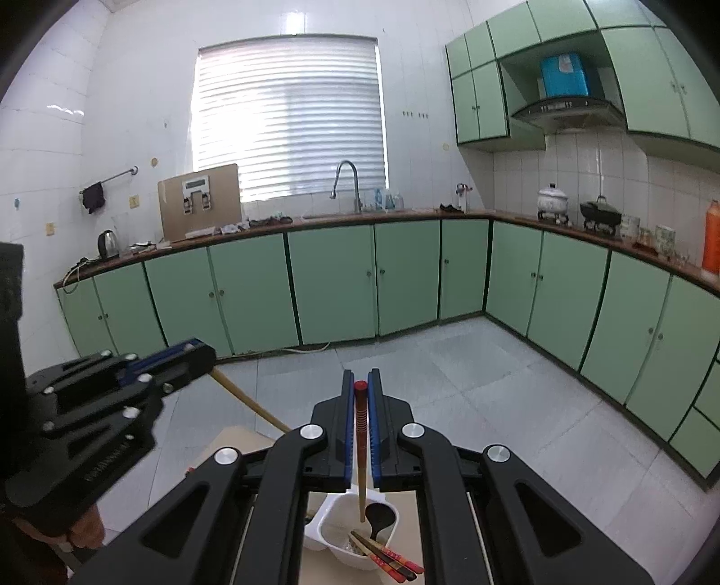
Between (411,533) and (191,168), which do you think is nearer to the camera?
(411,533)

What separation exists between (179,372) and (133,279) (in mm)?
1633

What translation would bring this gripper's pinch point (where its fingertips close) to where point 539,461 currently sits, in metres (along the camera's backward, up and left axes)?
(-0.654, -0.565, -0.697)

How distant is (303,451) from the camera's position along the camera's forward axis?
6.8 cm

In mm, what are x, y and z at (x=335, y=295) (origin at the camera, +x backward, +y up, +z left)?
(-1559, 66, 141)

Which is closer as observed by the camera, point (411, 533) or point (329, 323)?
point (411, 533)

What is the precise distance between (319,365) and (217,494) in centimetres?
152.2

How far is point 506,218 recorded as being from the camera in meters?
1.543

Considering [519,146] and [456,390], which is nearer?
[456,390]

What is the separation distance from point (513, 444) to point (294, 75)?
8.428 ft

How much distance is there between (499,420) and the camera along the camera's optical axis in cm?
102.8

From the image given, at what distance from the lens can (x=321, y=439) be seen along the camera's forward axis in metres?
0.073

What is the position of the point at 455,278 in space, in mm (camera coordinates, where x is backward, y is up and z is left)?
(-1777, 190, -642)

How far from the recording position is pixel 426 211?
1.708 meters

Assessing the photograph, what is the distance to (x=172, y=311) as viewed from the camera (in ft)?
4.376

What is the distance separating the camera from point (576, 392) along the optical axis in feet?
3.516

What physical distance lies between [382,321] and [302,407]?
733mm

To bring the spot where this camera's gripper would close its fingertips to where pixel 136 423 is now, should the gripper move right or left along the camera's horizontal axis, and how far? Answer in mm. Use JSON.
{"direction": "left", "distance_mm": 86}

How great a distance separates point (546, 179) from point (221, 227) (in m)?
2.300

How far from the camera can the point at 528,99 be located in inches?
51.51

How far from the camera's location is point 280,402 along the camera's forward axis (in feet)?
4.096

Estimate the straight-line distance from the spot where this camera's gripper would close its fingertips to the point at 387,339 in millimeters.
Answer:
1641

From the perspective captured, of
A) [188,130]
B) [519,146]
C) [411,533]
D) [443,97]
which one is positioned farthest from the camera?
[443,97]

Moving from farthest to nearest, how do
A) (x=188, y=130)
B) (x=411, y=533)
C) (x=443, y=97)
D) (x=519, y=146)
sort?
(x=443, y=97) > (x=519, y=146) > (x=188, y=130) > (x=411, y=533)

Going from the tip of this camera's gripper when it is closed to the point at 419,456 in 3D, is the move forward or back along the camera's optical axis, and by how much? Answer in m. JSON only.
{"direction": "back", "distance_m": 0.059}

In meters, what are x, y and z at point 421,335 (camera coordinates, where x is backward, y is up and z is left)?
(-1.784, -0.184, -0.403)

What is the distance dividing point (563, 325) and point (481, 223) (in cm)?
86.2
